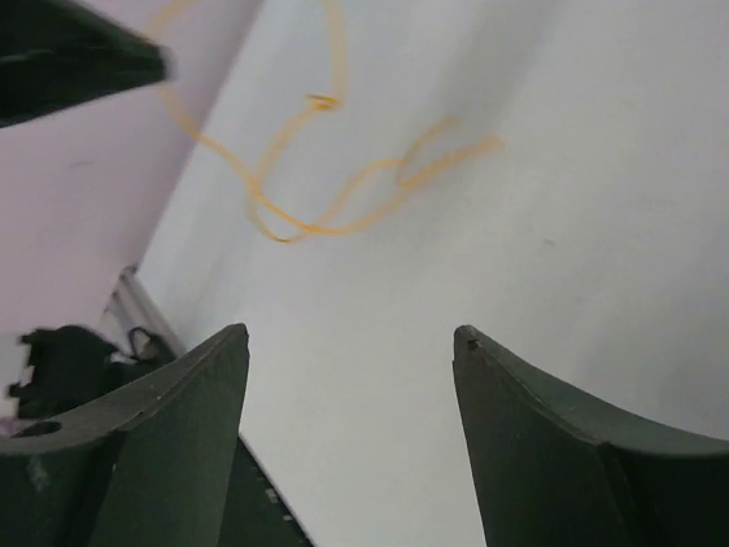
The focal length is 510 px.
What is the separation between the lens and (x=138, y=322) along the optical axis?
674 millimetres

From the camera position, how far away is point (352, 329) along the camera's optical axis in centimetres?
38.2

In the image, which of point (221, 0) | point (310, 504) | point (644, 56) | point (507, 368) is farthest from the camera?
point (221, 0)

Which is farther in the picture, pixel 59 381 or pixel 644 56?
pixel 59 381

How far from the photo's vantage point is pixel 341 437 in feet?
1.17

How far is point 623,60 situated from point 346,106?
0.827 feet

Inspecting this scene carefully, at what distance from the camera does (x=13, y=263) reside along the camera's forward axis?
0.69m

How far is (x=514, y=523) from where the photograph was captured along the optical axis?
9.5 centimetres

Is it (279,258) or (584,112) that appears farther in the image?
(279,258)

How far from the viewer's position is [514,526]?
0.10 m

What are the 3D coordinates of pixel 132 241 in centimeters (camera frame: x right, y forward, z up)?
(-35.7, 77.0, 4.9)

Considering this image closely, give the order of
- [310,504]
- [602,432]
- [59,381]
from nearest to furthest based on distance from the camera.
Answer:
1. [602,432]
2. [310,504]
3. [59,381]

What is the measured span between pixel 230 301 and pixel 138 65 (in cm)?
32.1

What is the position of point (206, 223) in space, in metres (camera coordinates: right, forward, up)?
(-0.194, 0.618, 0.061)

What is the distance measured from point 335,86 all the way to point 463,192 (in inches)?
9.01

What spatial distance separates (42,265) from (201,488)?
2.435ft

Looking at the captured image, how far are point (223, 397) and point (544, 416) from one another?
74 millimetres

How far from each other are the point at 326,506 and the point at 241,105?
50.3 centimetres

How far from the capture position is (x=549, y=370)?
269 mm

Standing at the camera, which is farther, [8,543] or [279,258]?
[279,258]

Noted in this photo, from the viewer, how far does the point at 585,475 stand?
2.57 inches

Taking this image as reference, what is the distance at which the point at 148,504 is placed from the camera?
0.08 m

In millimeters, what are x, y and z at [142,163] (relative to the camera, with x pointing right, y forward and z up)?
(-328, 738, 161)
